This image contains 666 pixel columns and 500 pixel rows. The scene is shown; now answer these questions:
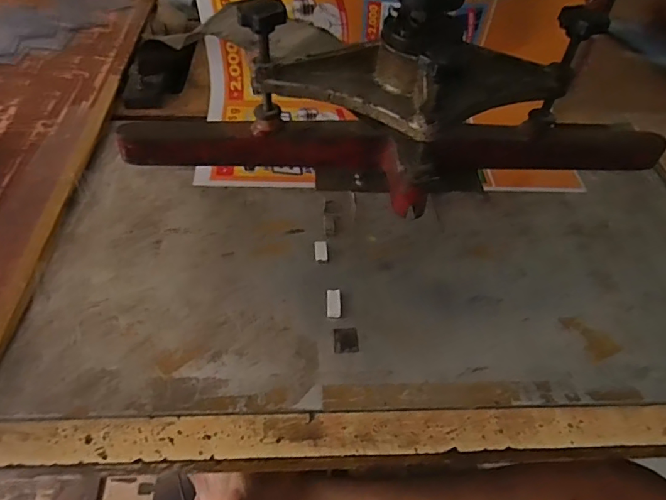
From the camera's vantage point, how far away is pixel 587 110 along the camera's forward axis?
0.75 metres

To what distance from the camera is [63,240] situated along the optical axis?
49.6cm

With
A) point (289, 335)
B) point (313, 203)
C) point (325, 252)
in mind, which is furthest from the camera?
point (313, 203)

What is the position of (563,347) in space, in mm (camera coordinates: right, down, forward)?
(215, 91, 453)

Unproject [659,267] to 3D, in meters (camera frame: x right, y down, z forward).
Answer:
(0.344, 0.019, 0.512)

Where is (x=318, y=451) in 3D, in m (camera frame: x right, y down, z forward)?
(-0.012, 0.158, 0.381)

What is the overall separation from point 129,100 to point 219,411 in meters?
0.46

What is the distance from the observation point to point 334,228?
0.53m

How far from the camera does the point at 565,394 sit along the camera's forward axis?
420 mm

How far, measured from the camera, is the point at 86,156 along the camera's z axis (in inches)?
22.93

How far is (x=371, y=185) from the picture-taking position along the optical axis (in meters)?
0.45

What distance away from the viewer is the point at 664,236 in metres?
0.54

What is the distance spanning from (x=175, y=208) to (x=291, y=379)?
9.74 inches

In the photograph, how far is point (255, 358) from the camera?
0.42 m

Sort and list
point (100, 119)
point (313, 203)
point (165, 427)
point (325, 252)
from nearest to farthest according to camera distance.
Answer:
point (165, 427)
point (325, 252)
point (313, 203)
point (100, 119)

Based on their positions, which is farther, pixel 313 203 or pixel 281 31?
pixel 313 203

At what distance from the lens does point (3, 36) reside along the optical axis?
754 mm

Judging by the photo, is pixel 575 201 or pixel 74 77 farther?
pixel 74 77

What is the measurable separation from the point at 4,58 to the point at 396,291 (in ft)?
2.21

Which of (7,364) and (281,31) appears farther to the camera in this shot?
(281,31)

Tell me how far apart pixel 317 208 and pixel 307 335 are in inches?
6.49

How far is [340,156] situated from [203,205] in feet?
0.62

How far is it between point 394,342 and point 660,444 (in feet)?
0.76
